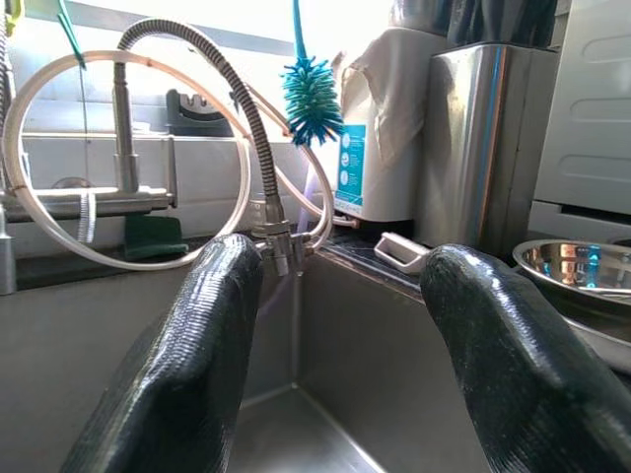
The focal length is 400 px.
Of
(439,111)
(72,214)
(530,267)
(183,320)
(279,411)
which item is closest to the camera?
(183,320)

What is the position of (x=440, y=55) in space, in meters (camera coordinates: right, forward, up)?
(0.141, 0.461, 0.200)

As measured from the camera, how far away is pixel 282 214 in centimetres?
38.3

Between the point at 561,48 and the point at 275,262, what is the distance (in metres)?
0.391

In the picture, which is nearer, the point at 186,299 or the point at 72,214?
the point at 186,299

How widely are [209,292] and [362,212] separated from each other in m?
0.466

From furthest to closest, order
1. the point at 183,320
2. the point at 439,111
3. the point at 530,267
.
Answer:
the point at 439,111, the point at 530,267, the point at 183,320

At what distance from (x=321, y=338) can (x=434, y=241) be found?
0.188 meters

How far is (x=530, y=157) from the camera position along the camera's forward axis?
443 millimetres

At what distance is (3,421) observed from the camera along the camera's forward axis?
39.0 cm

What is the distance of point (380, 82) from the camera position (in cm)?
47.6

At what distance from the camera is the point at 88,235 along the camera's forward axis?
369mm

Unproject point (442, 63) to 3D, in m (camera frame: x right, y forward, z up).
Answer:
(0.142, 0.458, 0.189)

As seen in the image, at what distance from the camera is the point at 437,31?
477mm

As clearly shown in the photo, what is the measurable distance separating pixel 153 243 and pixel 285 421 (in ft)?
0.942

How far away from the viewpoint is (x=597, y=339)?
0.837ft

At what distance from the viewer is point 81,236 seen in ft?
1.209

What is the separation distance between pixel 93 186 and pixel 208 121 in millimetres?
172

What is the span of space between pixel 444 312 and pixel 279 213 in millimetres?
298

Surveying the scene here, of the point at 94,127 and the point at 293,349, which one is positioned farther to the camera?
the point at 293,349

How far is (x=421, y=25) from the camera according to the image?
47.6cm

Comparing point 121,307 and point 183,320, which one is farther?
point 121,307

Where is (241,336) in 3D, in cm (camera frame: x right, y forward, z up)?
(-1.5, 7.7, -2.1)
